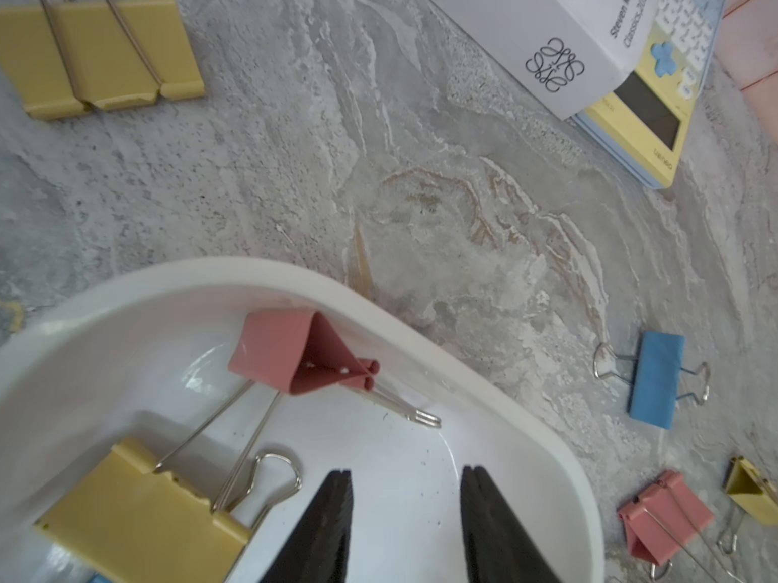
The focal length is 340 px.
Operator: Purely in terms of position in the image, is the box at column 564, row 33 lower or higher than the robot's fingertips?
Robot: Higher.
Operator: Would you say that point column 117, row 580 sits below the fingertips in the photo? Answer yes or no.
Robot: Yes.
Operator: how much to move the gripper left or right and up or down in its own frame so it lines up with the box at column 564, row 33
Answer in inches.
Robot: 2.6 inches right / 4.5 inches up.
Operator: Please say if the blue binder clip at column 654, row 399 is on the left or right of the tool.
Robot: Right.
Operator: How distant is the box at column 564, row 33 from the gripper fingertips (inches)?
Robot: Approx. 6.7 inches.
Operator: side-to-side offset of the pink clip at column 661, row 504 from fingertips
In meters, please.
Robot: 0.147 meters right.
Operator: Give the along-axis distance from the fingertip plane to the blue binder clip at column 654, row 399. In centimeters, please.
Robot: Approx. 8.0 centimeters.
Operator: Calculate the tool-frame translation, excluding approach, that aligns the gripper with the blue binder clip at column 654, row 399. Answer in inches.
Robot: 5.5 inches right / 1.9 inches down.
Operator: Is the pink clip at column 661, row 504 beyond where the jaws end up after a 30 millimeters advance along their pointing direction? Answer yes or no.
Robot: Yes.
